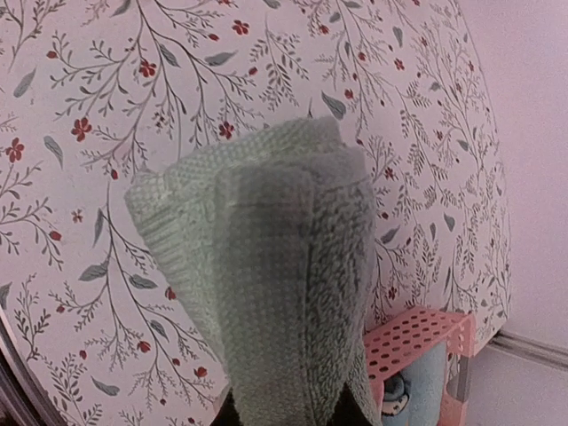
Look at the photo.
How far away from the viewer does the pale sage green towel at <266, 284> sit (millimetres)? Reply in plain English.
The distance from the camera to the pale sage green towel at <266, 284> is 57 mm.
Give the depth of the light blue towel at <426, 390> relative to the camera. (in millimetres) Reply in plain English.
Along the camera's viewing axis, the light blue towel at <426, 390> is 277 mm out.
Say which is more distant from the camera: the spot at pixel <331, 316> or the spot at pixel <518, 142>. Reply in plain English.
Of the spot at pixel <331, 316> and the spot at pixel <518, 142>, the one sitting further away is the spot at pixel <518, 142>.
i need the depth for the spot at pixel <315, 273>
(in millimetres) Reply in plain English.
The z-distance from the camera to the spot at pixel <315, 273> is 62 mm.
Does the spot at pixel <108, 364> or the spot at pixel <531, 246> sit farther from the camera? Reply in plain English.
Depth comparison of the spot at pixel <108, 364> and the spot at pixel <531, 246>: the farther is the spot at pixel <531, 246>.
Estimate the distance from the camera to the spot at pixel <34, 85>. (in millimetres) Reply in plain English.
In camera coordinates, the spot at pixel <34, 85> has a depth of 176 mm.
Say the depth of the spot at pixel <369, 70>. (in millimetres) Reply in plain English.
The spot at pixel <369, 70> has a depth from the camera of 308 mm.
